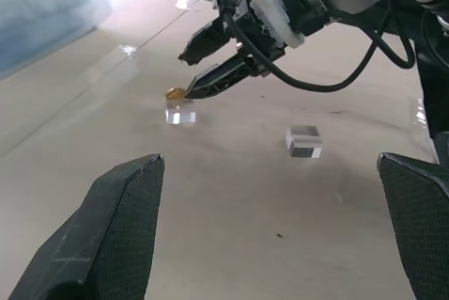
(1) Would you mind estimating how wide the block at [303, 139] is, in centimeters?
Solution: roughly 3 cm
